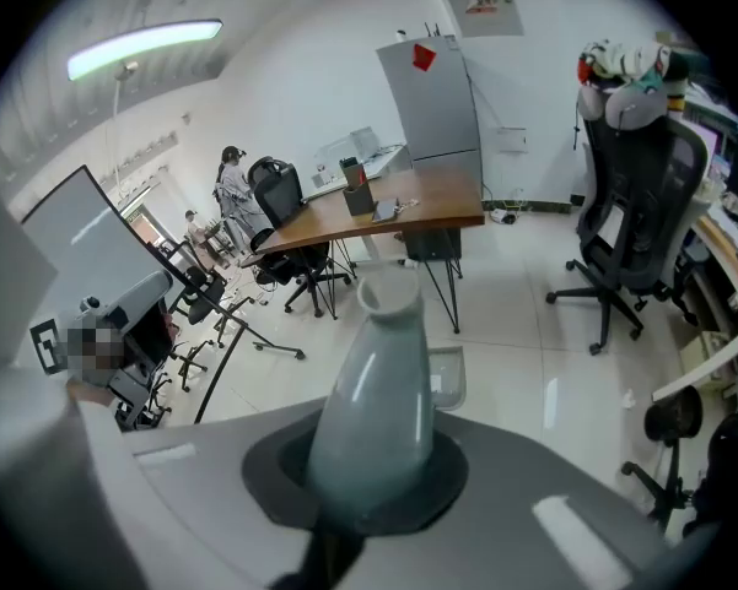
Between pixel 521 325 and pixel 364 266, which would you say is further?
pixel 364 266

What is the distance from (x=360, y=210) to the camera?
2.126 ft

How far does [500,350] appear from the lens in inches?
33.91

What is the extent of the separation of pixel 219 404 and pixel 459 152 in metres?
2.818

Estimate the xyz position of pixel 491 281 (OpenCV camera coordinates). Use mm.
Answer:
(851, -99, 1159)

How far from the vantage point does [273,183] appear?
88.7 cm

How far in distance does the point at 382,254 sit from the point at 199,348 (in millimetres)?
2329

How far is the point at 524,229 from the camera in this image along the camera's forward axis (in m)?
1.364

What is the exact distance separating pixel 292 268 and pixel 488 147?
194.8cm

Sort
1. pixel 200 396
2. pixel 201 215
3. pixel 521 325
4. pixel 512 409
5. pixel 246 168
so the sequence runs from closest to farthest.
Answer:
pixel 512 409 → pixel 521 325 → pixel 200 396 → pixel 246 168 → pixel 201 215

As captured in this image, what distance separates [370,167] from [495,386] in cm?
147.4

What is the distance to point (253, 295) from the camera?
6.861 feet

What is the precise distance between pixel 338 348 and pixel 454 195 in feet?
3.530

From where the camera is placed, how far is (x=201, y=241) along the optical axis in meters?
3.069

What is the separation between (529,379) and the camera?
707 mm

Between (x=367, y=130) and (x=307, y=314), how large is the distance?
5.327ft

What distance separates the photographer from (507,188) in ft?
4.694

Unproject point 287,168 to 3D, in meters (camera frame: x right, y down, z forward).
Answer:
(-0.494, -0.786, 0.968)

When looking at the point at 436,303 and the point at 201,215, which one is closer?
the point at 436,303

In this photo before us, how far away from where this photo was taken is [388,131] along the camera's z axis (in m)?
1.516

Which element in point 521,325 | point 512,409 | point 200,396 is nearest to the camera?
point 512,409

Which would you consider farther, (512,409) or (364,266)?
(364,266)

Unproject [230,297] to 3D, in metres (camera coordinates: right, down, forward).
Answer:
(-1.982, 0.022, 2.281)
